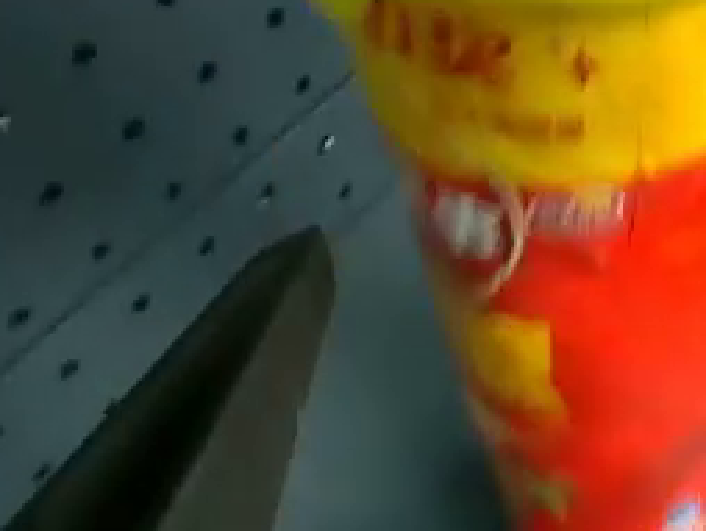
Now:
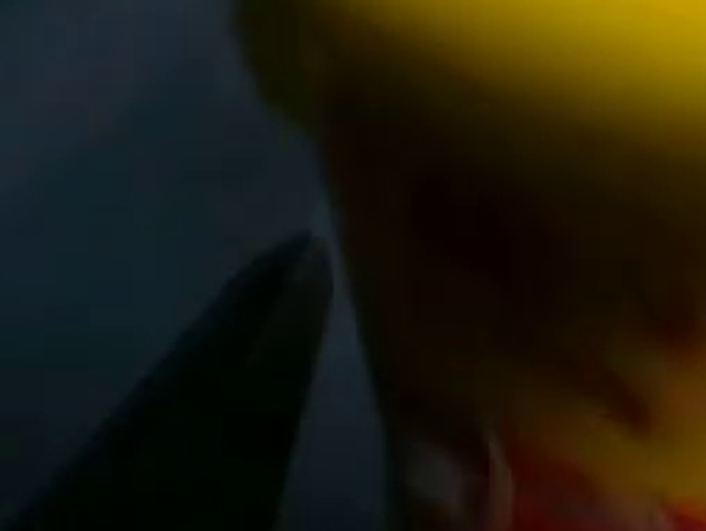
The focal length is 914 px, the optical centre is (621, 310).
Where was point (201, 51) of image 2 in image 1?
out of view
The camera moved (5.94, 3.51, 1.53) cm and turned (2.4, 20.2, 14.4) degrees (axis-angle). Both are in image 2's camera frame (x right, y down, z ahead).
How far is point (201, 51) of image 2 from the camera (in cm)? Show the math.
Same point in image 1: out of view, so can't triangulate
Depth ≈ 32.5 cm
